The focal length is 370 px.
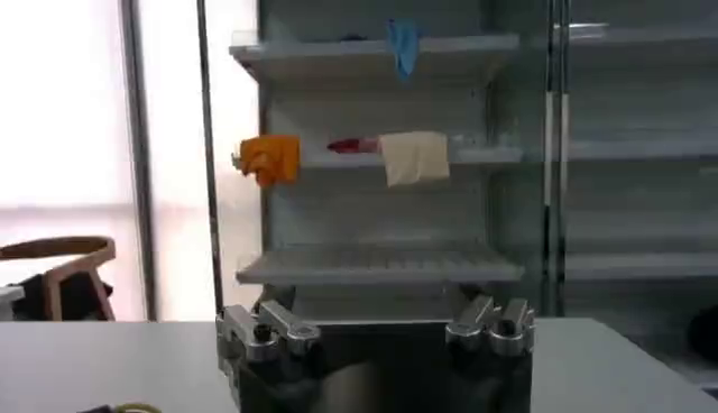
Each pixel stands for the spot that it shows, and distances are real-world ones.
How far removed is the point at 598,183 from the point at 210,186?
1351 millimetres

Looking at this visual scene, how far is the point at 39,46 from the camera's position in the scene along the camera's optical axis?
1780 millimetres

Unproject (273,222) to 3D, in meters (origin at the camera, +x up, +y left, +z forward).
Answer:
(-0.037, 0.375, 1.543)

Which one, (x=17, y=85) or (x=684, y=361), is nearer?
(x=684, y=361)

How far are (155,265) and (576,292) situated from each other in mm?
1860

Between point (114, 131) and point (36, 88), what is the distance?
1.447 ft

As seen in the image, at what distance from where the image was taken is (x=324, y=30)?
4.879 feet

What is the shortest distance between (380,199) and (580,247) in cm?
75.7

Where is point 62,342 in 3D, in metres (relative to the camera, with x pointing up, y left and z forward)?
(-0.198, 0.464, 0.566)

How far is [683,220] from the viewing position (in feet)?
4.613

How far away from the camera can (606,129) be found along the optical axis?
131.5cm

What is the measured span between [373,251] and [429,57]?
2.260 ft

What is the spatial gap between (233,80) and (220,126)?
218 mm

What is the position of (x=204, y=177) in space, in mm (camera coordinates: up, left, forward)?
(172, 762, 1778)

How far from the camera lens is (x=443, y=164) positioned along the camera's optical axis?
111.7 centimetres

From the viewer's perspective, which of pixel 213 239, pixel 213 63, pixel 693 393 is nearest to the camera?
pixel 693 393

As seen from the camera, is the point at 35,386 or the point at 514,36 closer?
the point at 35,386

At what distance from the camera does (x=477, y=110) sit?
1.477m

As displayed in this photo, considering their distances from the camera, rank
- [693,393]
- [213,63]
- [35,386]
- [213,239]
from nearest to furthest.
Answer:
[693,393] → [35,386] → [213,239] → [213,63]

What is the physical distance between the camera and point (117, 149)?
1.818m

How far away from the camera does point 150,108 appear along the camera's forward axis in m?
1.773

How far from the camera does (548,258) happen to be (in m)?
1.030

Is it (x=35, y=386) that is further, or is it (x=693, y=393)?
(x=35, y=386)
